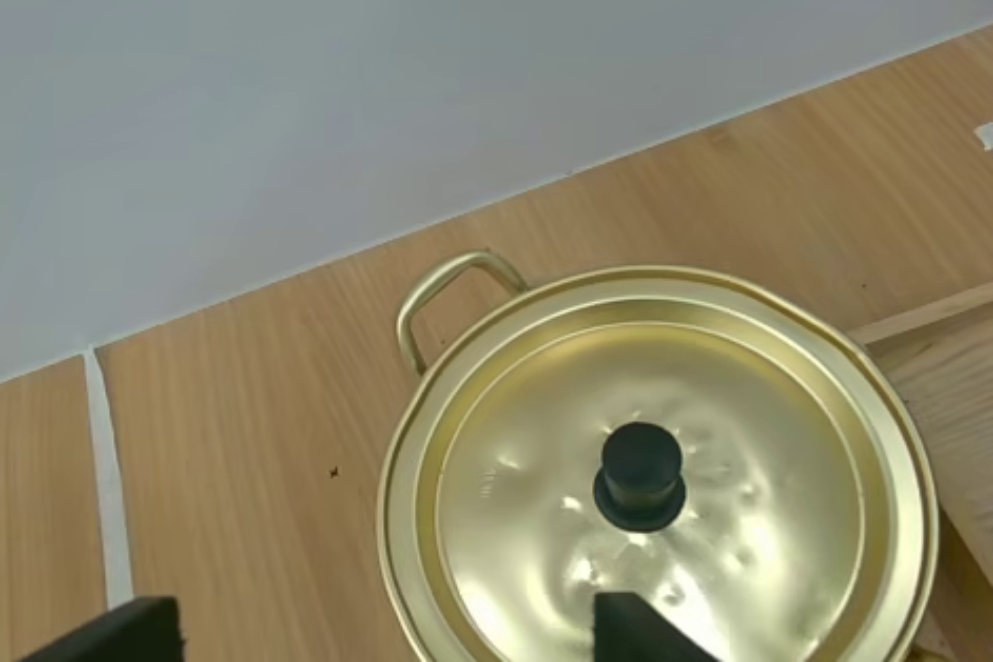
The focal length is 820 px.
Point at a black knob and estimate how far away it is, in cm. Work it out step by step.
Pixel: (644, 477)
Edges: (639, 422), (639, 532)
Span in pixels = 532 − 422 = 110 px
Physical span ≈ 3.4 cm
Distance = focal length × physical span ÷ span in pixels = 820 × 3.4 ÷ 110 = 25.3 cm
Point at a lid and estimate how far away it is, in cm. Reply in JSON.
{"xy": [732, 553], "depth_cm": 24.1}
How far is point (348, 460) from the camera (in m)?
0.365
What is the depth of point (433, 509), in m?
0.273
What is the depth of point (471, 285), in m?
0.396
